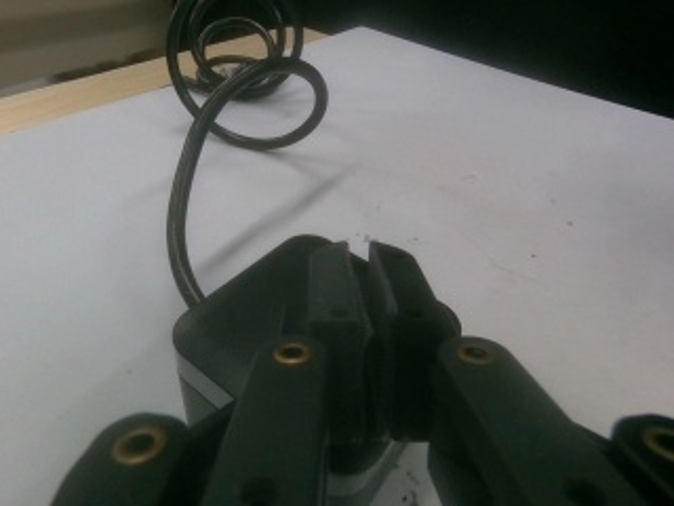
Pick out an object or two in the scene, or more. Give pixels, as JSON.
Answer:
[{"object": "coil", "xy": [243, 64]}]

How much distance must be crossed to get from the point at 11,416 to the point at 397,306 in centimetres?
14.0

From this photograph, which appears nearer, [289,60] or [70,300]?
[70,300]

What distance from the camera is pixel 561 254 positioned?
25.0 centimetres

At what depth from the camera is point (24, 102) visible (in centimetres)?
34.7

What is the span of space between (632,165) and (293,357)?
35.6cm

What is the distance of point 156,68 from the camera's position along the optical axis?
41.3cm

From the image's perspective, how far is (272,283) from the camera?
0.116 meters

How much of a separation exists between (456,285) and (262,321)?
0.432 feet

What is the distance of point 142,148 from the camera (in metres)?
0.277

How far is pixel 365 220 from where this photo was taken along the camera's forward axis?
0.822 feet

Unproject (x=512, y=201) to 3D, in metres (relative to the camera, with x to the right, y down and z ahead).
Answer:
(0.107, -0.031, 0.284)

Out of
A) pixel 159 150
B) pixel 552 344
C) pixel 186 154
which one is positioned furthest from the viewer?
pixel 159 150

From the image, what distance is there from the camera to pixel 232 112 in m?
0.327

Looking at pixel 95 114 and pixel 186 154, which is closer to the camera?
pixel 186 154

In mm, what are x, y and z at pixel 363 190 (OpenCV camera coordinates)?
(15, -37, 272)

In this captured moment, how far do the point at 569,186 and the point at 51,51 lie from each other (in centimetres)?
150.6

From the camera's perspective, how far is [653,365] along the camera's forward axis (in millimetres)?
200
